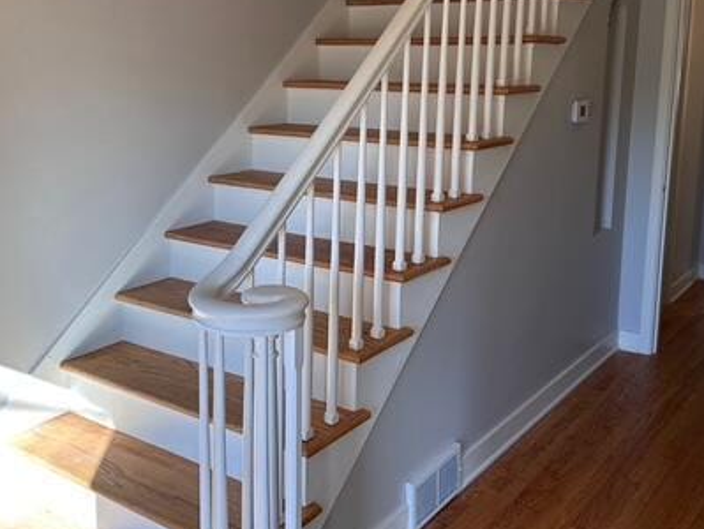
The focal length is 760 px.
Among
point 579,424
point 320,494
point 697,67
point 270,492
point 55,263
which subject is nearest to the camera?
point 270,492

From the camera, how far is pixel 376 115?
2987 mm

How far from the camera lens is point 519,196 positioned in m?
2.95

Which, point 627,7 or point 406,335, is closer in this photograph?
point 406,335

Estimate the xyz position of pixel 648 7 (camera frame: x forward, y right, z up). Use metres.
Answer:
(3.77, 1.53, 1.33)

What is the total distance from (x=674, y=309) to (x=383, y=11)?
9.62 ft

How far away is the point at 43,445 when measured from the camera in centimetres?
252

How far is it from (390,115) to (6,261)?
1505 mm

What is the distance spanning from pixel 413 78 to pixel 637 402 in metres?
1.86

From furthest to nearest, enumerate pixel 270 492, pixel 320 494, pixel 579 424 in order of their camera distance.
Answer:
pixel 579 424 → pixel 320 494 → pixel 270 492

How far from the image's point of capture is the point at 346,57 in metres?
3.33

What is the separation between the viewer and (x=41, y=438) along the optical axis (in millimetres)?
2569

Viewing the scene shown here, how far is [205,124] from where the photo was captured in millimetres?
3020

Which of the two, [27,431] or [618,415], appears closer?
[27,431]

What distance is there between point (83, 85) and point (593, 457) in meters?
2.39

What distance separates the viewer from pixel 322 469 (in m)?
2.14

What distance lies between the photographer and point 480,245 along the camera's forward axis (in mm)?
2741

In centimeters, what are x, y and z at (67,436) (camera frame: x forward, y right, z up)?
(258, -93, -56)

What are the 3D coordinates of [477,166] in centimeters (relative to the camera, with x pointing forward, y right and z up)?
(260, 44, 34)

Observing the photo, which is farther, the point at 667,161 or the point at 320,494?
the point at 667,161

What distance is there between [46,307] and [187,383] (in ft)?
1.85

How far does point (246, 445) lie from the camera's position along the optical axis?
1.66m

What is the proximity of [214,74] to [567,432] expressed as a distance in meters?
2.11
